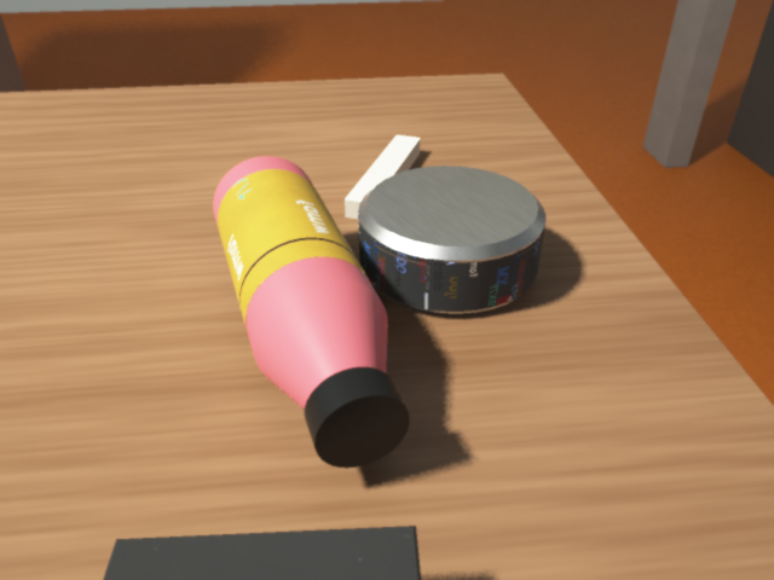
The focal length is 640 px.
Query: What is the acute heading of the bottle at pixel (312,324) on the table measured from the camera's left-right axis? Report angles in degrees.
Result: 70°
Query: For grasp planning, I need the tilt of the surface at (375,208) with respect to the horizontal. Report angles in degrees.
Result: 1°
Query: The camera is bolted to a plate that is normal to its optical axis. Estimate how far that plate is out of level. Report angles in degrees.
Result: 54°
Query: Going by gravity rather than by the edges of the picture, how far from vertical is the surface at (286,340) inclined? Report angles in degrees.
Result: 39°
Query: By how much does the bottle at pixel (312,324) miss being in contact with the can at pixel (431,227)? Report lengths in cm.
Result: 1.0 centimetres
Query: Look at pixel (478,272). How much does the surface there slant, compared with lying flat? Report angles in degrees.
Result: 90°
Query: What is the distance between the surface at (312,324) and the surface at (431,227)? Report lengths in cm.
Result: 8.7 centimetres
